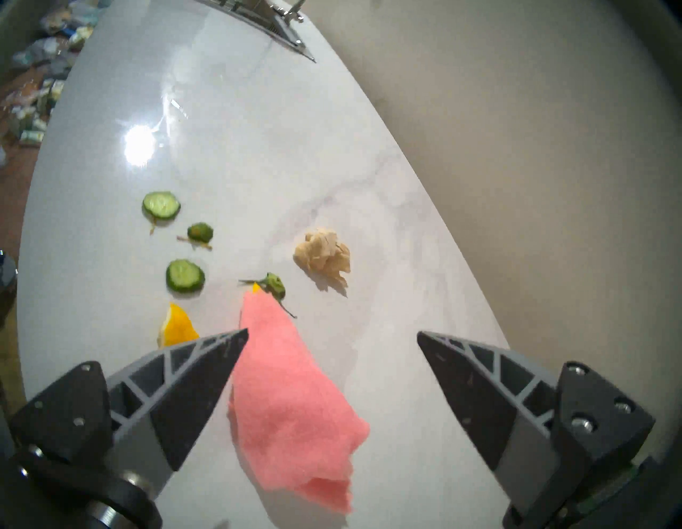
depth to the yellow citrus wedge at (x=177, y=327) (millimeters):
165
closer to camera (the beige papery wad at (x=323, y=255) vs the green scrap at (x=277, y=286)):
green scrap
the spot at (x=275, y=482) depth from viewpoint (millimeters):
146
